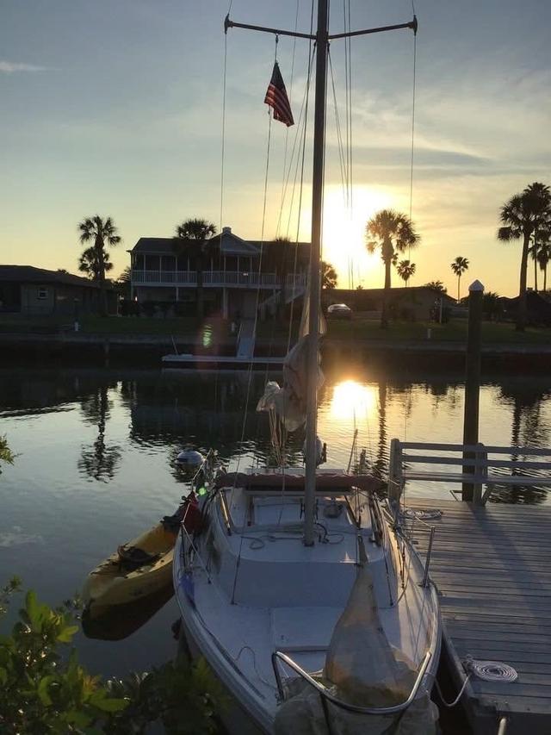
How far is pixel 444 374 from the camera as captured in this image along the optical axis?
51.2m

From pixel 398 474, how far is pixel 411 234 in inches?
2184

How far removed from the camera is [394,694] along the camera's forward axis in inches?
169

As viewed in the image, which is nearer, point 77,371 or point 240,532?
point 240,532

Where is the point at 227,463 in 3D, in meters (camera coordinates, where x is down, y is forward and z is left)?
(3.16, 20.95, 1.58)

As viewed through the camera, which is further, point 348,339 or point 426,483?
point 348,339

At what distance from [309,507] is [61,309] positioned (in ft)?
204

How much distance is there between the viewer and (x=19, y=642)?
9.41 ft

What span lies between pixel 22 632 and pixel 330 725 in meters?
2.39

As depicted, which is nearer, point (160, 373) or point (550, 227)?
point (160, 373)

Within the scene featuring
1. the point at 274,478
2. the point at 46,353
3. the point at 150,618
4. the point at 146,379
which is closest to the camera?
the point at 274,478

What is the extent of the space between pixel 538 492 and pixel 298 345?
1353 centimetres

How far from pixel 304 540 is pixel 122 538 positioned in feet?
24.8

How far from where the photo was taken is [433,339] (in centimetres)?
5672

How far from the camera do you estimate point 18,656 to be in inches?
112

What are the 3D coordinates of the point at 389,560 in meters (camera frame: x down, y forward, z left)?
(2.32, 7.64, -1.37)

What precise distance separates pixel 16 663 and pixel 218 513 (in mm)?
5913

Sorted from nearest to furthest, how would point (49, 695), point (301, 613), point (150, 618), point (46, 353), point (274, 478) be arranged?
point (49, 695), point (301, 613), point (274, 478), point (150, 618), point (46, 353)

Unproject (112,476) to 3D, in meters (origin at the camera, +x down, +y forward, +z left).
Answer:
(3.28, 19.00, 4.89)

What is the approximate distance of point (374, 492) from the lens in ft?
30.6

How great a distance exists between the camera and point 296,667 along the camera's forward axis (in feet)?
15.1

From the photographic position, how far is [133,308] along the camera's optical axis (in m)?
66.7

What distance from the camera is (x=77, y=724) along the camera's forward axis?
103 inches
